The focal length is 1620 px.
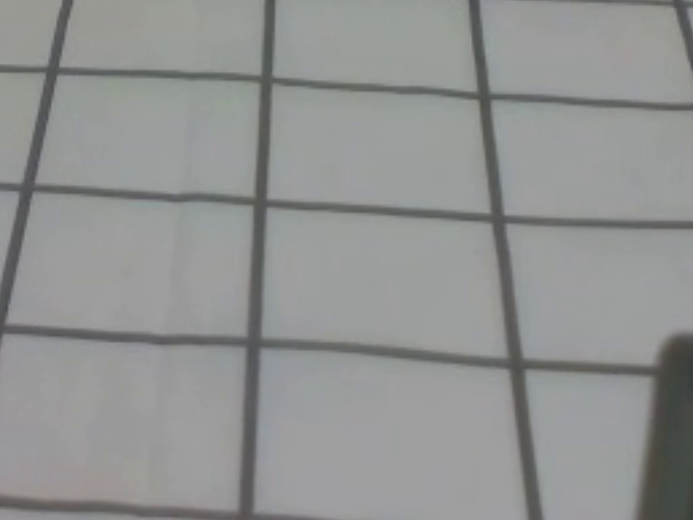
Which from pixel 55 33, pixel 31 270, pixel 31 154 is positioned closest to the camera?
pixel 31 270

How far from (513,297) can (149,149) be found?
8.2cm

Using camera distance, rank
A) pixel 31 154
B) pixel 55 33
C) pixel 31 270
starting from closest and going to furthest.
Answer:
pixel 31 270 → pixel 31 154 → pixel 55 33

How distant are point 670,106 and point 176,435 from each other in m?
0.143

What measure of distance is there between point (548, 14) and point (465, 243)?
84mm

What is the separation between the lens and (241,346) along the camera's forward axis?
11.99 inches

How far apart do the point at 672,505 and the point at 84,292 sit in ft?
0.680

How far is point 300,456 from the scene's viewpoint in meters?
0.288

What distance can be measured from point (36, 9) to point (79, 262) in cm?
8.7

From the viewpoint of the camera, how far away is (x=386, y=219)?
1.094 feet

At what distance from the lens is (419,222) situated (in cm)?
33.3

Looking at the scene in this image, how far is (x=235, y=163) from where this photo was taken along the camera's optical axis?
34.2 cm

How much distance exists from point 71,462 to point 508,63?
5.84 inches

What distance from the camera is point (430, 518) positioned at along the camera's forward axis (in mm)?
281

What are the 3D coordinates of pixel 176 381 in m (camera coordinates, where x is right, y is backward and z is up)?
(-0.031, -0.297, -0.022)

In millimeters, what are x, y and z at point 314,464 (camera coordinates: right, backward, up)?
(-6, -286, -35)

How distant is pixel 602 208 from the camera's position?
341mm

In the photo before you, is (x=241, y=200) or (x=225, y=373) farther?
(x=241, y=200)

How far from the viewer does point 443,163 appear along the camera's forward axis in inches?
13.67

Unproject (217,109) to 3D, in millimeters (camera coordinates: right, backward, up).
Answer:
(-28, -354, 33)

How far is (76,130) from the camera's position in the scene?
1.130ft

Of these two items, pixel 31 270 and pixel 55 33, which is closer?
pixel 31 270
